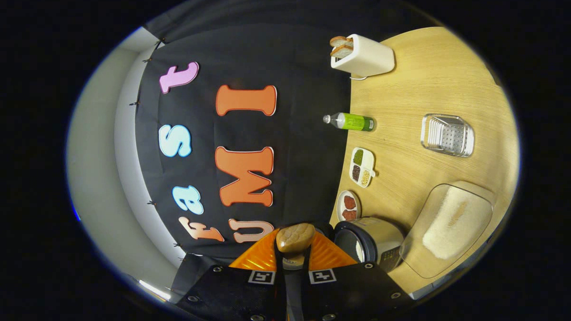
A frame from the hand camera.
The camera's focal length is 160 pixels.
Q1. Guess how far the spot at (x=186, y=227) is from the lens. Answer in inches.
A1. Roughly 34.5 in.

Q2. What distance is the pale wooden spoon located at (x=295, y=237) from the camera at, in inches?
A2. Approximately 3.6 in.

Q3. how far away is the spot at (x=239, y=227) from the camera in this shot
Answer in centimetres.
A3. 89.9 cm.

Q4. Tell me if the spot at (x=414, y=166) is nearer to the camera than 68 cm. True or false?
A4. True

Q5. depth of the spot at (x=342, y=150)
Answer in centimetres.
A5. The spot at (x=342, y=150) sits about 79.1 cm away.

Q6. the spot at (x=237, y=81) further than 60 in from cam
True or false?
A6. False

